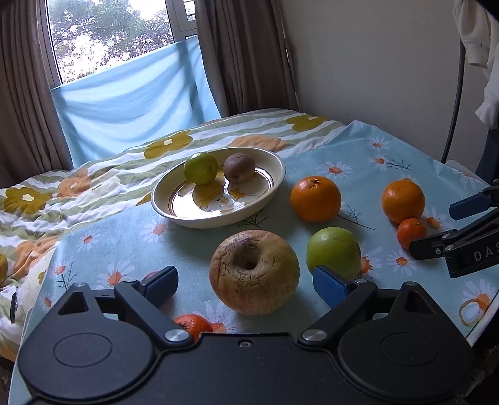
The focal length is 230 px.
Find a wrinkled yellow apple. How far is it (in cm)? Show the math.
Location: (254, 271)
Opposite edges: (209, 272), (299, 272)
Apparent size = 299 − 209 = 90 px
Real size ≈ 6.9 cm
Distance from the camera = focal length × real size / apparent size = 230 × 6.9 / 90 = 17.6 cm
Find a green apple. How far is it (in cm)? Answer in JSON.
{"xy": [333, 252], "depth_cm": 18.3}
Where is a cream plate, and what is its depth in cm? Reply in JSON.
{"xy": [218, 220], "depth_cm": 26.5}
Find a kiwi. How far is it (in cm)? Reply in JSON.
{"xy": [239, 167], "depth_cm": 33.9}
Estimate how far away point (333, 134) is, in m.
0.84
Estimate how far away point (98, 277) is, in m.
0.26
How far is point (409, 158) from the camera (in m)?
0.35
